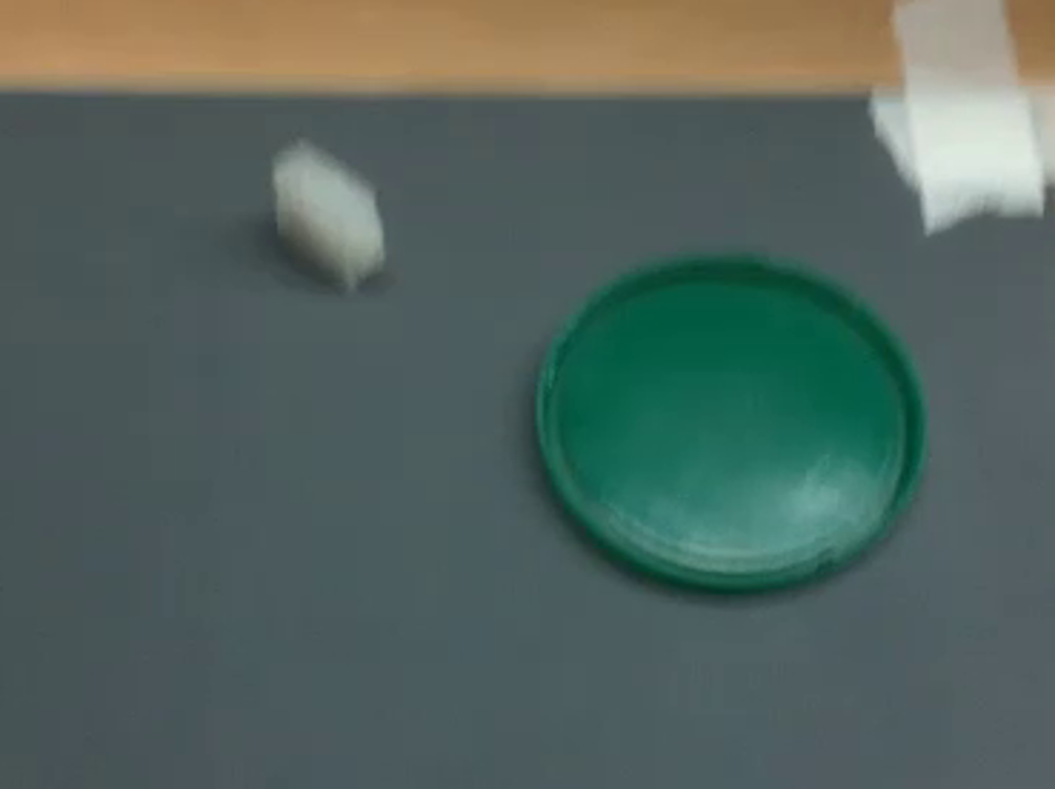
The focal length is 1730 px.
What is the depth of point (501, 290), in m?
0.41
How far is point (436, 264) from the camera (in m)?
0.41
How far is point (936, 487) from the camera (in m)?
0.39
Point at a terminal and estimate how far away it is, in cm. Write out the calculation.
Pixel: (327, 218)
Edges: (273, 173), (385, 257)
Apparent size = √((385 - 273)² + (257 - 173)²) = 140 px
Actual size ≈ 3.2 cm
Depth = focal length × actual size / apparent size = 1730 × 3.2 / 140 = 39.5 cm
